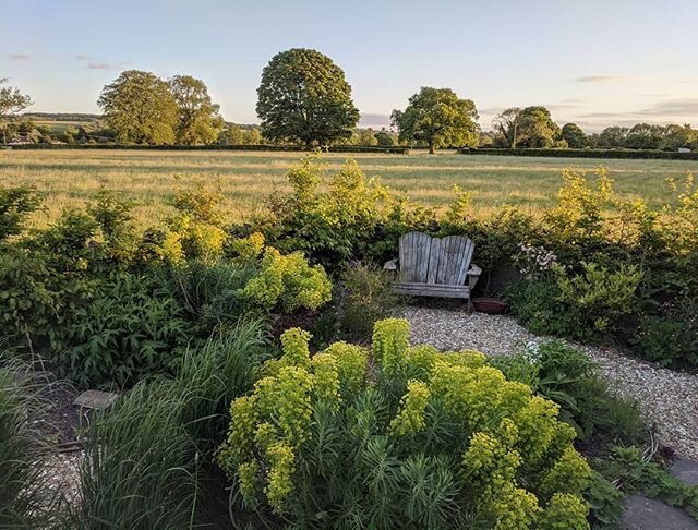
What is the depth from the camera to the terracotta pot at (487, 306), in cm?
557.6
